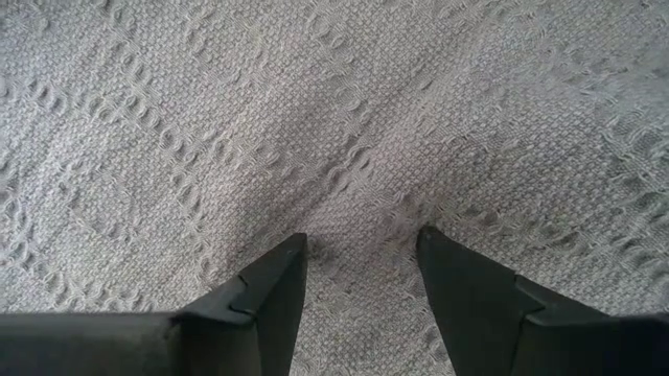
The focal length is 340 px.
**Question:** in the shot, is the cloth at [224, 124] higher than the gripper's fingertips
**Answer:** yes

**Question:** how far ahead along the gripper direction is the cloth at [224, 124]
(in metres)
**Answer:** 0.021

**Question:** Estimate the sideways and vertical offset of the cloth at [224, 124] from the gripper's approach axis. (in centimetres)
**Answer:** 4.9 to the left and 3.7 up

